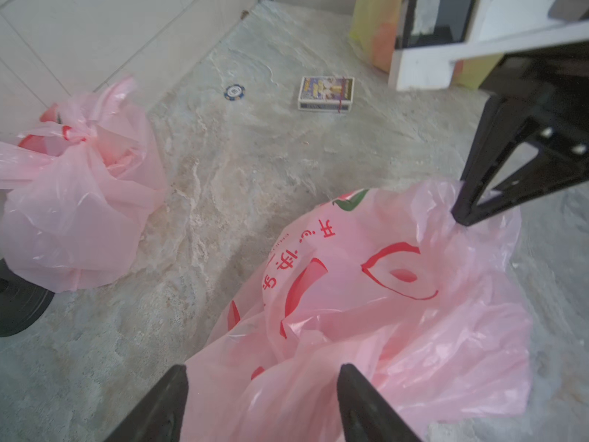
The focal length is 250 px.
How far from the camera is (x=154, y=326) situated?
273 mm

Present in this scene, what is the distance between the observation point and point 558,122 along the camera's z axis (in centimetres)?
17.0

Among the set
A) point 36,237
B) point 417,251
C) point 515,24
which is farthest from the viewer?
point 36,237

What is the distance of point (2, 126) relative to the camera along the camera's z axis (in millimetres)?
284

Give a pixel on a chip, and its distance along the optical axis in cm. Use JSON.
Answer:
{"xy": [235, 91], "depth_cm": 45.8}

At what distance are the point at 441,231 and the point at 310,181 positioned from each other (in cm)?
19.4

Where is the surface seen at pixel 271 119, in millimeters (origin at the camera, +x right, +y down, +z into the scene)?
(-42, -160, 422)

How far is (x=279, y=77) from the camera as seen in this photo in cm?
47.4

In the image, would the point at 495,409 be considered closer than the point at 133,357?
Yes

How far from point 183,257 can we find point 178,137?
0.213m

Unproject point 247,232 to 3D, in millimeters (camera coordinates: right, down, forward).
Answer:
(-66, 15, 328)

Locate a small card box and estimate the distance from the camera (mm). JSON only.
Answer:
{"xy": [326, 93], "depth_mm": 437}

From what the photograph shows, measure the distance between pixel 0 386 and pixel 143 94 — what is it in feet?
1.482

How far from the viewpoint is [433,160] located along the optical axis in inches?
15.01

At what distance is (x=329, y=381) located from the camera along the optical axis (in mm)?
101

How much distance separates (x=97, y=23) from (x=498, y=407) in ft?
1.887

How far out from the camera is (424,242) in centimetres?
20.2

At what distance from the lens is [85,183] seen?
0.235m

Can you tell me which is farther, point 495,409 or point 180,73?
point 180,73
